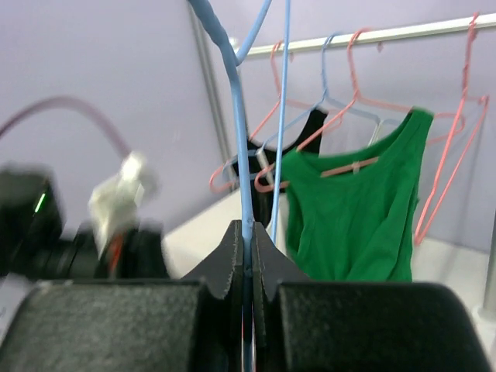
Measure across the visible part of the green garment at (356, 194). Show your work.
Real size ≈ 24.2 cm
Endpoints: (287, 194), (417, 194)
Apparent size = 417 − 287 = 130 px
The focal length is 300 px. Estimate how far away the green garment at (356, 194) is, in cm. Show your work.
Distance = focal length × real size / apparent size = 300 × 24.2 / 130 = 55.8 cm
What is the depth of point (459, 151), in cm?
64.7
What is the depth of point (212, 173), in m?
1.154
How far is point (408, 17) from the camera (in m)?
0.598
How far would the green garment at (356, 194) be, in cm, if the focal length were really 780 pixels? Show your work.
Distance = focal length × real size / apparent size = 780 × 24.2 / 130 = 145.2 cm
